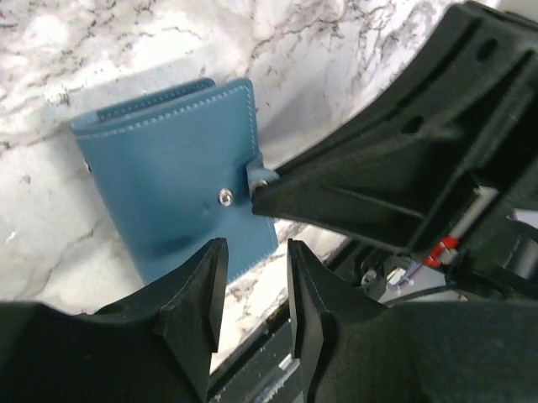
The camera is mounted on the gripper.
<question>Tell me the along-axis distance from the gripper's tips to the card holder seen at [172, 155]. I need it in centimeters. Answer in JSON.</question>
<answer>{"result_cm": 2.2}</answer>
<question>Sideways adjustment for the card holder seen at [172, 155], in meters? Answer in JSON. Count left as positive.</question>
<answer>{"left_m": 0.034}</answer>
